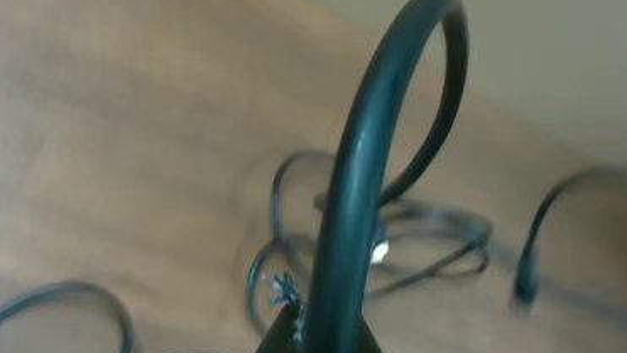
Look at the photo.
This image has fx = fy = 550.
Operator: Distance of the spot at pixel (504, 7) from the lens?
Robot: 58.3 cm
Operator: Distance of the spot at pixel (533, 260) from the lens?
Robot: 62.5 cm
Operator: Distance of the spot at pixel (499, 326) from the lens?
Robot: 55.3 cm
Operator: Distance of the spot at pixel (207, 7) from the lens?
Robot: 52.6 cm
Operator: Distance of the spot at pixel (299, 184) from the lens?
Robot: 49.7 cm
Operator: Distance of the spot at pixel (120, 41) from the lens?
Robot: 45.9 cm
